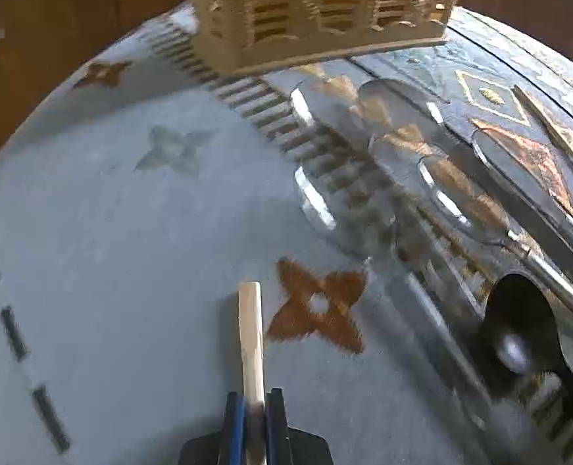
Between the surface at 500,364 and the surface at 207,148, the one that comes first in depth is the surface at 500,364.
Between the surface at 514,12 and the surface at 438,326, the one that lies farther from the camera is the surface at 514,12.
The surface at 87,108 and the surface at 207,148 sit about 8.7 centimetres from each other.
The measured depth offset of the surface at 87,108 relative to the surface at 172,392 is 8.7 centimetres.
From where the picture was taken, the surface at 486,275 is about 15.7 centimetres away.
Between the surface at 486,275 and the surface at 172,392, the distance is 13.3 centimetres.
